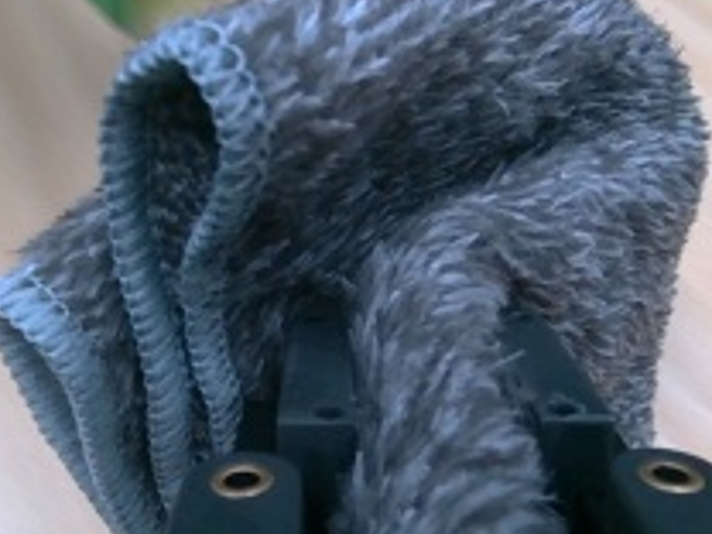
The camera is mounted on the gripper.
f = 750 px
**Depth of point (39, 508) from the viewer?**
14.9 cm

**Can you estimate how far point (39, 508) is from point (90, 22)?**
16.8 cm

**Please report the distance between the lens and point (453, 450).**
7.1 cm

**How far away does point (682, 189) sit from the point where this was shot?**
11.3 cm

